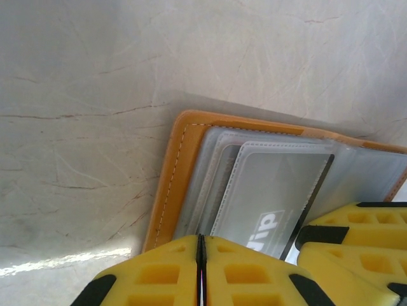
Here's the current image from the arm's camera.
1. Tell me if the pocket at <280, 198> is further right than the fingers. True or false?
True
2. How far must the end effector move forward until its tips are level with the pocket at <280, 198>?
0.021 metres
